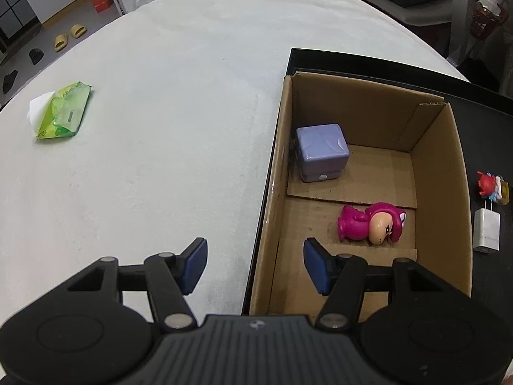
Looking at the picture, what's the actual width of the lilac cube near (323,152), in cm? 4.7 centimeters
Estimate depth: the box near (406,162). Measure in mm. 258 millimeters
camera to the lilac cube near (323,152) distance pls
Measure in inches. 8.9 inches
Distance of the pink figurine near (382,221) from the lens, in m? 0.211 meters
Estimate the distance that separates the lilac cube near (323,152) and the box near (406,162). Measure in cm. 11.1 centimeters
